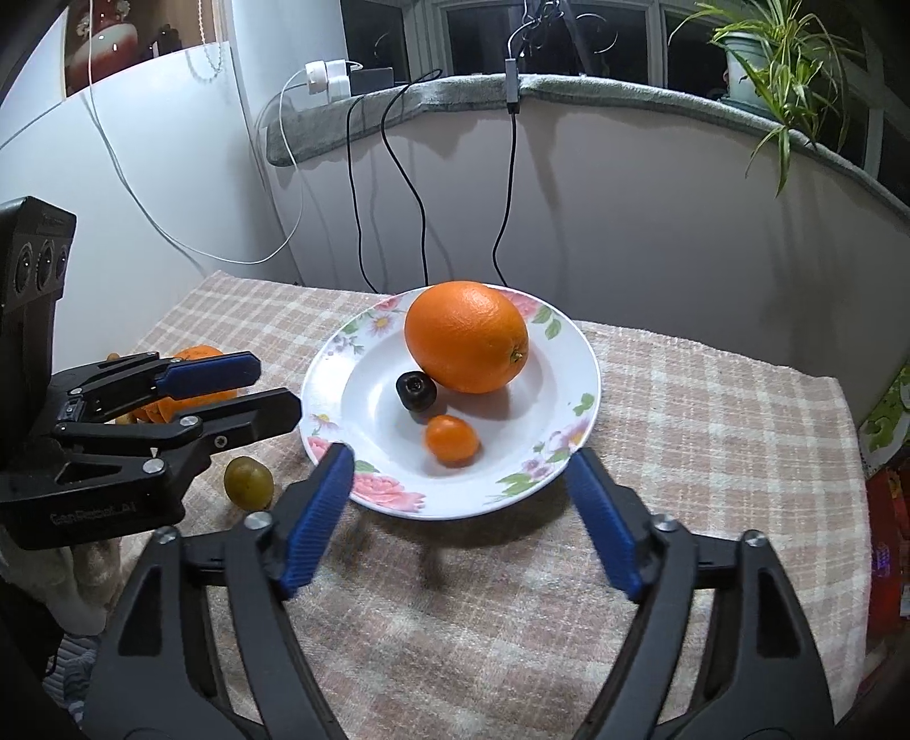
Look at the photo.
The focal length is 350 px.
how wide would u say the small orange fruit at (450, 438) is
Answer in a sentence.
My estimate is 29 mm.

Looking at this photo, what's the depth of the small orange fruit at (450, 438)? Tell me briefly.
Somewhere near 178 mm.

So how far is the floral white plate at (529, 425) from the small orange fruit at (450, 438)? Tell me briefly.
approx 48 mm

